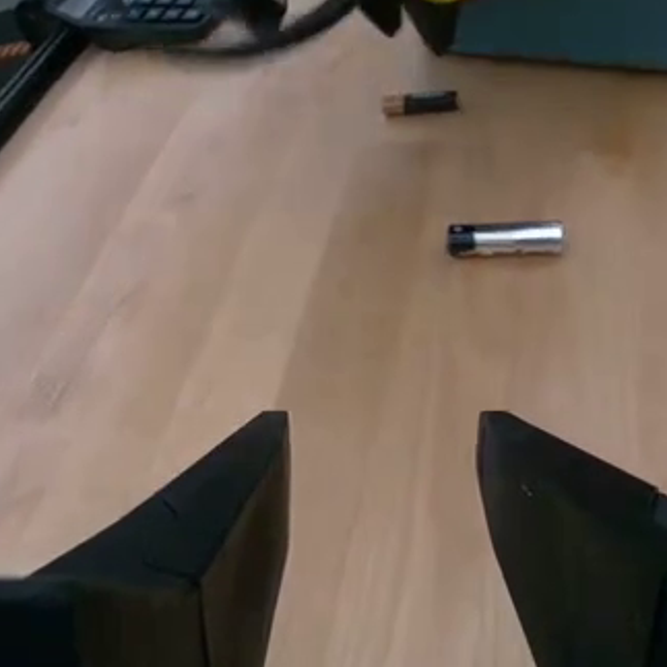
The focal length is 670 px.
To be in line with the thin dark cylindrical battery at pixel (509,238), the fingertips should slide 64 mm to the right.
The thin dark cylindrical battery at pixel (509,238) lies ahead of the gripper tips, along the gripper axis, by 186 mm.
